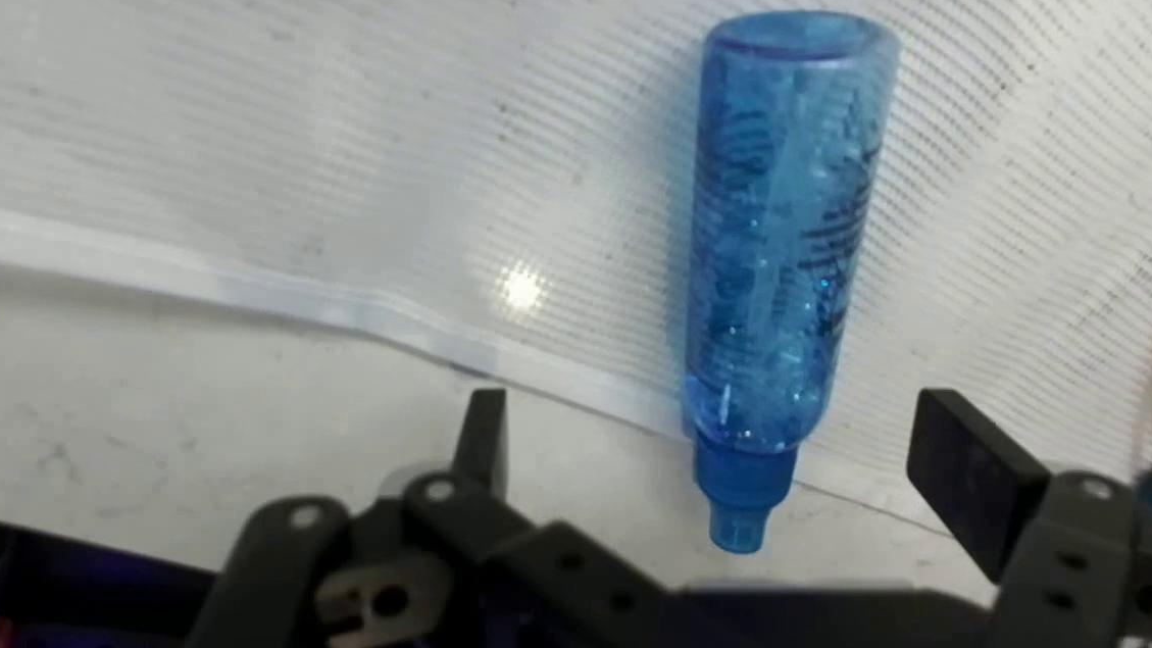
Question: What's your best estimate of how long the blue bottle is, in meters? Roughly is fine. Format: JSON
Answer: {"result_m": 0.11}

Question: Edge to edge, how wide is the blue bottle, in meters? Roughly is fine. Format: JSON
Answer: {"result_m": 0.03}

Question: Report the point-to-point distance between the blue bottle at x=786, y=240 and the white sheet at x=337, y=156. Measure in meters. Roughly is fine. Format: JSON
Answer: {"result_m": 0.08}

